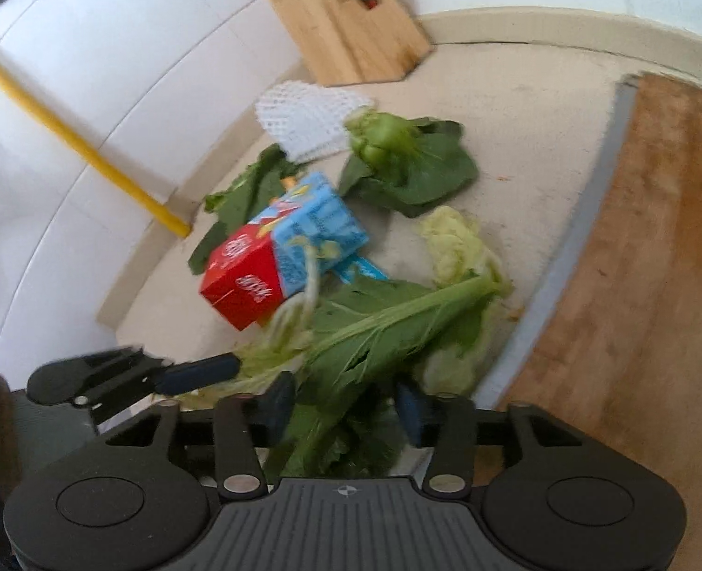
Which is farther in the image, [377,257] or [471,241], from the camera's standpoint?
[377,257]

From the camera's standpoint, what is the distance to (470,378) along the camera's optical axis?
132 mm

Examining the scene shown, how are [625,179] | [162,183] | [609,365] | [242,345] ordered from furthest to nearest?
[162,183]
[242,345]
[625,179]
[609,365]

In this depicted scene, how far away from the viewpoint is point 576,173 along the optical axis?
0.17 m

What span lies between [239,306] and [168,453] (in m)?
0.15

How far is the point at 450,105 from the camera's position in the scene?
264 mm

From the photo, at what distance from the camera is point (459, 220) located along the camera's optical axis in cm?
17.3

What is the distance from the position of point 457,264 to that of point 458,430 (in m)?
0.10

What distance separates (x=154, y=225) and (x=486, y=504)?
0.47m

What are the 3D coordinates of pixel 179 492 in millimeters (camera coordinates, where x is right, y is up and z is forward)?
(-31, -37, 49)

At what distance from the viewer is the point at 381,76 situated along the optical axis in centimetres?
33.7

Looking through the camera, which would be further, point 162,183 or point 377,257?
point 162,183

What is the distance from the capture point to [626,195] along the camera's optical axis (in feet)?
0.41

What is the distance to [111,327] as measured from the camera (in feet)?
1.34

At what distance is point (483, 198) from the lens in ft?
0.65

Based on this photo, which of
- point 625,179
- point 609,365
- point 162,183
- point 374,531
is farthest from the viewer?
point 162,183

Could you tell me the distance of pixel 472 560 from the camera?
37 mm

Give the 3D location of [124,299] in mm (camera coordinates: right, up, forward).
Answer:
(-314, -16, 411)

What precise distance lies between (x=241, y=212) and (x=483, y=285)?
0.842 feet

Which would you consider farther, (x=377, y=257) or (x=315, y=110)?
(x=315, y=110)

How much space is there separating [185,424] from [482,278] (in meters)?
0.12

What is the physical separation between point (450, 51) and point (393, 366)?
367 mm

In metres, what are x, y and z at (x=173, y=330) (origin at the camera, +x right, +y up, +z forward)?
(-0.178, -0.044, 0.316)
